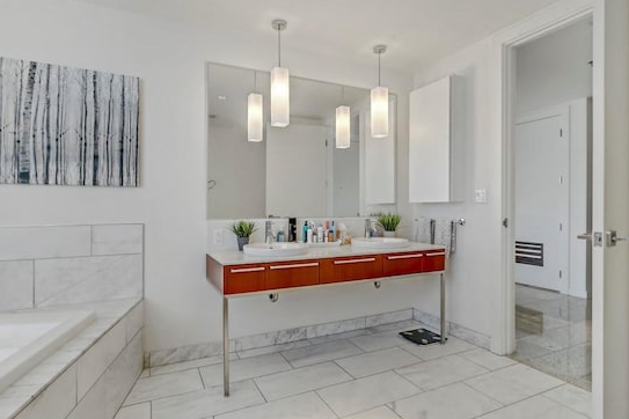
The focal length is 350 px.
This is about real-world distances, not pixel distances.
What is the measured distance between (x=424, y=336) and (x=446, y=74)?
2175 mm

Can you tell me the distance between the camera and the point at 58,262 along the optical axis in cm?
208

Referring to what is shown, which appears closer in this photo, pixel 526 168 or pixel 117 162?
pixel 117 162

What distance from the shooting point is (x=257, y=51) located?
263 cm

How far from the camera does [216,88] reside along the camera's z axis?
2529mm

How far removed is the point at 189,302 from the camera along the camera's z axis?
2.43 meters

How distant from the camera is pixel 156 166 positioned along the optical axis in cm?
233

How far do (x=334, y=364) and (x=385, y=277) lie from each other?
2.26 feet

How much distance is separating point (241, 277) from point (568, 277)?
4.04 m

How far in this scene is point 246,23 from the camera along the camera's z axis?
2.43 metres

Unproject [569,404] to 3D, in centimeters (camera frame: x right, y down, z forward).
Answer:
(136, 104, 190)

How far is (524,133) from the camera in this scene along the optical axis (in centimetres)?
461

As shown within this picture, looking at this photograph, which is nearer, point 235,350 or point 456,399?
point 456,399

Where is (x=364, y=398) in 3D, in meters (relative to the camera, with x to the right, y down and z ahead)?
(0.28, 1.05, 1.96)

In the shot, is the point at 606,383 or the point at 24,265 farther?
the point at 24,265

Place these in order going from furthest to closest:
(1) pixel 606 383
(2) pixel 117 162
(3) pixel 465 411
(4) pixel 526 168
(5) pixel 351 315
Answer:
1. (4) pixel 526 168
2. (5) pixel 351 315
3. (2) pixel 117 162
4. (3) pixel 465 411
5. (1) pixel 606 383

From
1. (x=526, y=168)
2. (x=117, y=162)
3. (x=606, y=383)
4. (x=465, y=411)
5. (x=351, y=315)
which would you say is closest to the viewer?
(x=606, y=383)

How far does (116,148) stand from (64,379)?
4.65ft

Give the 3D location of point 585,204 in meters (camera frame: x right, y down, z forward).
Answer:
(3.01, -0.06, 3.99)

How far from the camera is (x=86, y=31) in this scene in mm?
2165

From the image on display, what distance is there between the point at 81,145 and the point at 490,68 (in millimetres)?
2836

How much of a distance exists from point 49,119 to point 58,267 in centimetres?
88

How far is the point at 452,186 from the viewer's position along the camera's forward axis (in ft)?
9.12
